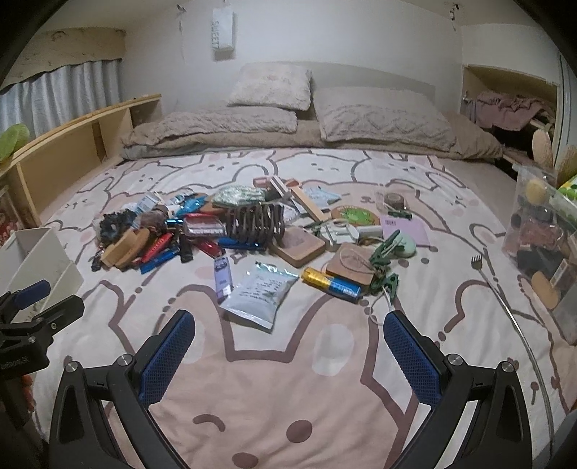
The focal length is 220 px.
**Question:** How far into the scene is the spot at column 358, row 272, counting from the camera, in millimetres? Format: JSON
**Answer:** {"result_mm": 283}

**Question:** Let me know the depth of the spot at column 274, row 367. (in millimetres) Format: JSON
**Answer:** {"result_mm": 203}

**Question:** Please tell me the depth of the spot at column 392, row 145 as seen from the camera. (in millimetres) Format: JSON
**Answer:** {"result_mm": 782}

